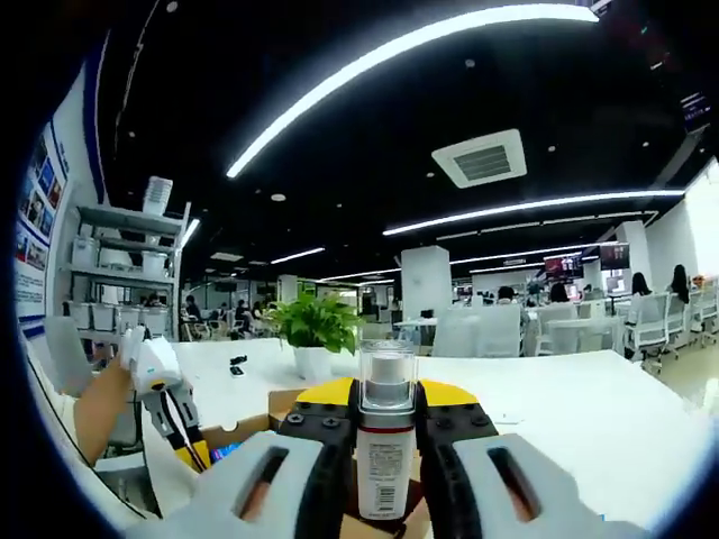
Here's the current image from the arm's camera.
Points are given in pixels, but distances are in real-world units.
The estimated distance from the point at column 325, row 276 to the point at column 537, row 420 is 5.23 m.
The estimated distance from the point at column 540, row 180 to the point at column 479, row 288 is 3.11 m.
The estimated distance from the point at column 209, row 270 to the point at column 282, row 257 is 1.99 m.
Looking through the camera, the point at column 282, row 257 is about 5.38 m away.
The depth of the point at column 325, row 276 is 5.34 m.
